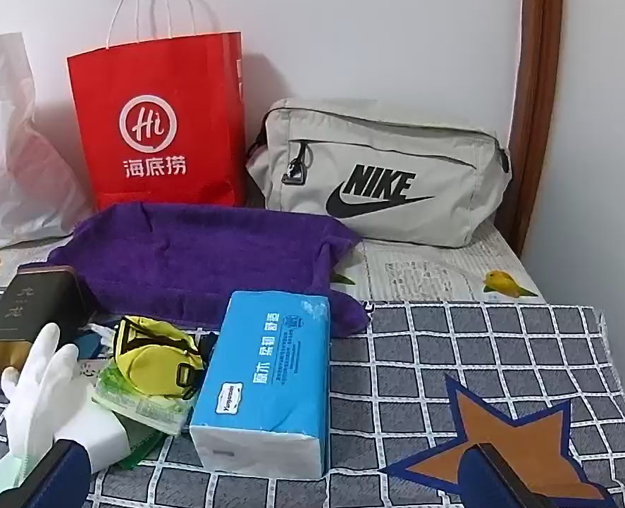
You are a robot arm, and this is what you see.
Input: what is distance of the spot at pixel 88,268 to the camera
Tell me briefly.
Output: That's 501 mm.
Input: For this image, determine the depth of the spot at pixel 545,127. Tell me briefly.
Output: About 665 mm from the camera.
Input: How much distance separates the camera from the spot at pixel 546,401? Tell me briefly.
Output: Depth: 352 mm.
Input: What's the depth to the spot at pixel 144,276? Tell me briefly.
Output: That's 497 mm.
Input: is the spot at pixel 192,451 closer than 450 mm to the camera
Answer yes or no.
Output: Yes
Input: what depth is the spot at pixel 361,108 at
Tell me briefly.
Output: 588 mm, roughly.
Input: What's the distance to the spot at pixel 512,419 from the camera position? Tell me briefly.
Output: Somewhere near 336 mm.
